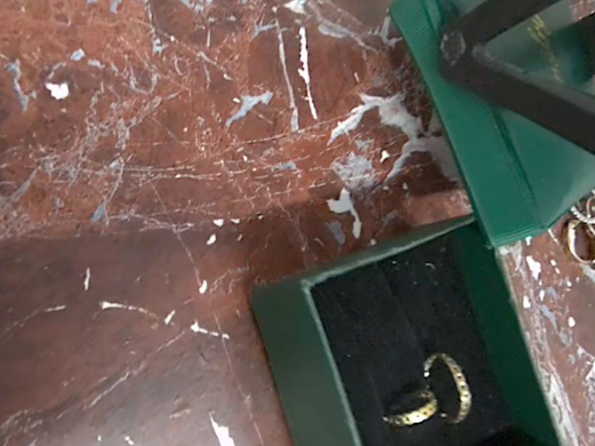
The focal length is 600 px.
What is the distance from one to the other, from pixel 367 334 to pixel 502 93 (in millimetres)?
81

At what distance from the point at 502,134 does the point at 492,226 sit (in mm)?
28

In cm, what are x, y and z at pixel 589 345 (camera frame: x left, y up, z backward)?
(-12.2, -4.9, -29.0)

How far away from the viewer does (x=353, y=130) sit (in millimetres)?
233

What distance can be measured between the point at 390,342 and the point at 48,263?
0.113 metres

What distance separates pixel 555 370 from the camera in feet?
0.905

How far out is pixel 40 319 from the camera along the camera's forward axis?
6.36 inches

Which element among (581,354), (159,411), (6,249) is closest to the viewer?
(6,249)

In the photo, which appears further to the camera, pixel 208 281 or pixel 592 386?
pixel 592 386

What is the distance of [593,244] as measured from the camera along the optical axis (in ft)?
0.981

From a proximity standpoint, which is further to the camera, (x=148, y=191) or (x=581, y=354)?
(x=581, y=354)

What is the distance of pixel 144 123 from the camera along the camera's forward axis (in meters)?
0.186

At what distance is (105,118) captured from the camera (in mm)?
178

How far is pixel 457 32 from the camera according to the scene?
7.88 inches

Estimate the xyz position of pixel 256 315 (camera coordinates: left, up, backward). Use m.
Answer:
(0.015, -0.028, -0.198)

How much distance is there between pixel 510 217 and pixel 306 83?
8.0 cm

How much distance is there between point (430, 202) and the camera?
0.249 meters

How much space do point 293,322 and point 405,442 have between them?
2.25 inches

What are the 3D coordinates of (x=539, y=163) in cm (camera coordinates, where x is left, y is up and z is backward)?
(-7.5, 1.9, -21.0)

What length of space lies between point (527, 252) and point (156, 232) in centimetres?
16.7

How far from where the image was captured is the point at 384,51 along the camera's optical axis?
0.246 meters

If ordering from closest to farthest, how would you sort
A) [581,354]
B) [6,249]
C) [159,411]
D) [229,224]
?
[6,249] → [159,411] → [229,224] → [581,354]

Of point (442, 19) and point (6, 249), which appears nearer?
point (6, 249)
